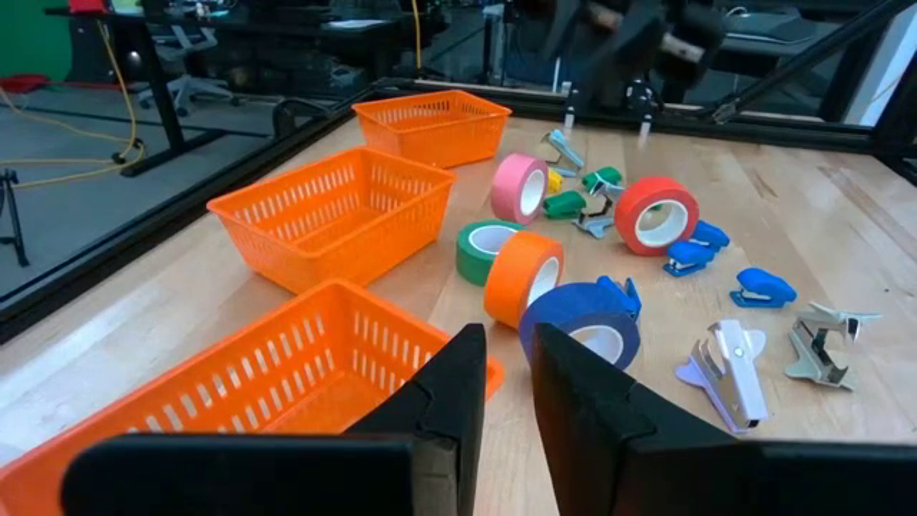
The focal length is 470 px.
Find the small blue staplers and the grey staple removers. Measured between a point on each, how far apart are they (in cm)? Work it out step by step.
Small blue staplers: pixel (764, 287), depth ≈ 32.4 cm
Grey staple removers: pixel (817, 356), depth ≈ 27.8 cm
Difference in the image plane ≈ 3.9 cm
Depth difference = 32.4 - 27.8 = 4.6 cm
Total distance = √(difference in the image plane² + depth difference²) = √(3.9² + 4.6²) = 6.0 cm
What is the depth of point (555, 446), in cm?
8.5
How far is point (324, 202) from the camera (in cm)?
40.0
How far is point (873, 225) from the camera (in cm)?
44.8
